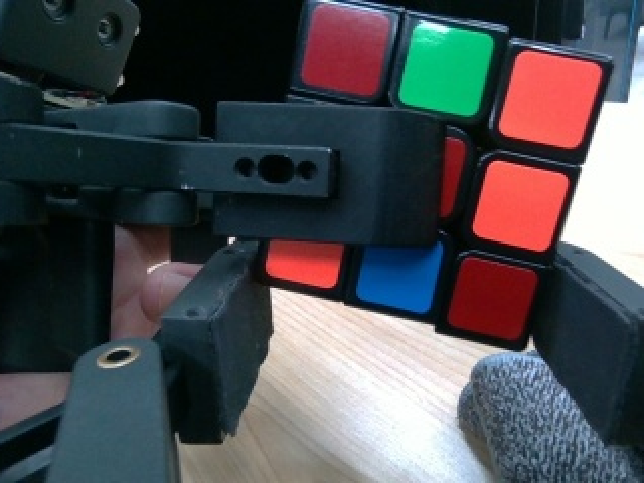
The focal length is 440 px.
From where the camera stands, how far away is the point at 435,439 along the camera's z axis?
18.0cm

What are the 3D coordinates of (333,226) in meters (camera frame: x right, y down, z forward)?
(0.002, -0.003, 0.076)

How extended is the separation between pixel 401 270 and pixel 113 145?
0.055m

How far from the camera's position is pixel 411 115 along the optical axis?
7.0cm

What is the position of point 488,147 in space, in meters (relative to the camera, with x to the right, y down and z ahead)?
(0.028, -0.016, 0.070)

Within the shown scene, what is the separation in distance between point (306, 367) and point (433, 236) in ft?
0.548

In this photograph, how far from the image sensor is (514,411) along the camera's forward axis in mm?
141

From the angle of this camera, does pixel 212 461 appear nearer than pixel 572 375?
No

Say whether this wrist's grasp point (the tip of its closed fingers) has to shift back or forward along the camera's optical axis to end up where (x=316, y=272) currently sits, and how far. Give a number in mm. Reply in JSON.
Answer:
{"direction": "back", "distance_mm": 26}

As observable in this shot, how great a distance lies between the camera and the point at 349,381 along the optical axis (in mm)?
217

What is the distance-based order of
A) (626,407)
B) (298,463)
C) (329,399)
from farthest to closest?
1. (329,399)
2. (298,463)
3. (626,407)

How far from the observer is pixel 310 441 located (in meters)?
0.195

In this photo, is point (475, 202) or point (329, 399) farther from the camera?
point (329, 399)

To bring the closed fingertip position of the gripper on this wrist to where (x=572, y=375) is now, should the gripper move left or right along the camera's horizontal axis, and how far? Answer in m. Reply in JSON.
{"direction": "right", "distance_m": 0.025}

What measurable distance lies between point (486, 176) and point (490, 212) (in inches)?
0.49

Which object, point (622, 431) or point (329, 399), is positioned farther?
point (329, 399)

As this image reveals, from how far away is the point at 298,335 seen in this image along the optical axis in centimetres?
25.4

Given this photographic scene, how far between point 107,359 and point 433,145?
0.058m

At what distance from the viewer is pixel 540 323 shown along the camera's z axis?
0.273 ft

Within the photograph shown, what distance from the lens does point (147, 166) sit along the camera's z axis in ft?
0.234

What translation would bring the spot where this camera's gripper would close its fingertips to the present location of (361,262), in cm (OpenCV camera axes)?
(-1.1, -0.2, -2.1)

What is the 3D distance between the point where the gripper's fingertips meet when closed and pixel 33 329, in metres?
0.092

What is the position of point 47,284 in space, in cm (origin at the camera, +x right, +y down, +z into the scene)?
(-6.7, 1.1, 11.4)

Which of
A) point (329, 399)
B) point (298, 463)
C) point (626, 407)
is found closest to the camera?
point (626, 407)

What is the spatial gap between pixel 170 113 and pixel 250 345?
1.70 inches

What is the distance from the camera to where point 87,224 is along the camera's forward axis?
9.1 centimetres

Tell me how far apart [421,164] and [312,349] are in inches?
7.20
